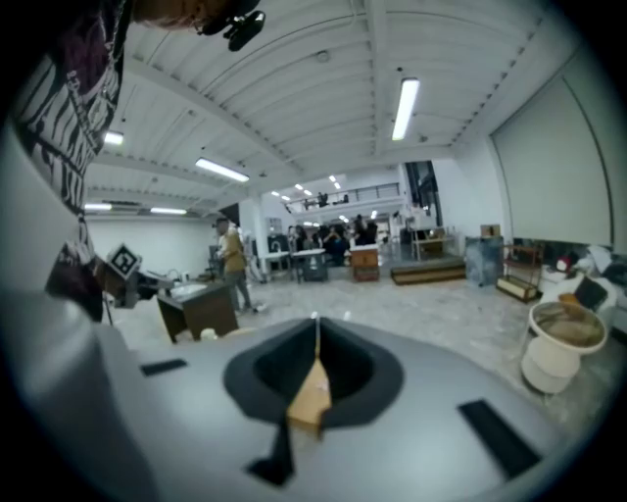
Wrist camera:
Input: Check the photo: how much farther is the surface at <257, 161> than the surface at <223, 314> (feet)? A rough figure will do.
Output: 5
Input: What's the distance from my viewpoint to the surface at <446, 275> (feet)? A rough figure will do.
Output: 8
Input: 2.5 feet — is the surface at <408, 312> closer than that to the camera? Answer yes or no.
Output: no
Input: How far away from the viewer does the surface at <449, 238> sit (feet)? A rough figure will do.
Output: 10
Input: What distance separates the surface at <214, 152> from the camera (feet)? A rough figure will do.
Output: 7
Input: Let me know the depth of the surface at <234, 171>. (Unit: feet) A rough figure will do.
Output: 8
